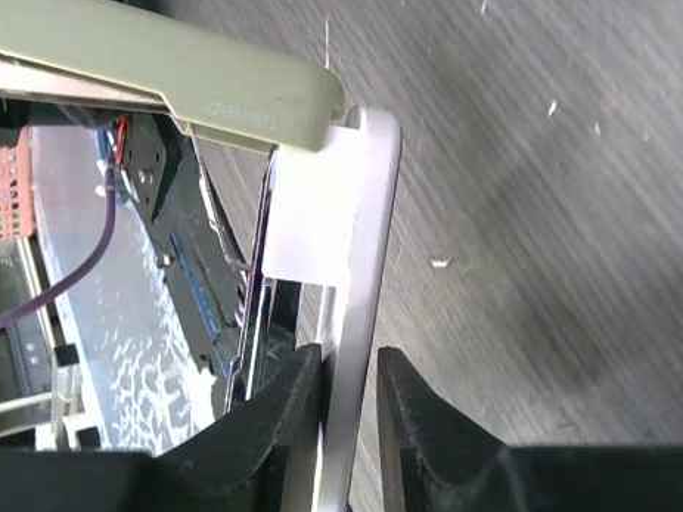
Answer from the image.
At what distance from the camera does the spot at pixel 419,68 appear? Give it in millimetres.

Approximately 173 mm

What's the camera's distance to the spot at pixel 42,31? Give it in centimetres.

Approximately 11.7 cm

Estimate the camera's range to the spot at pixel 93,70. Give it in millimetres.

Approximately 119 mm

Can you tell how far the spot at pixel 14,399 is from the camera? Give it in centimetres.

Approximately 340.3 cm

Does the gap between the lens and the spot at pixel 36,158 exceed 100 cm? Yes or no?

No

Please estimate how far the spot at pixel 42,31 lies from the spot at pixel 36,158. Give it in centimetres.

Approximately 74.3 cm

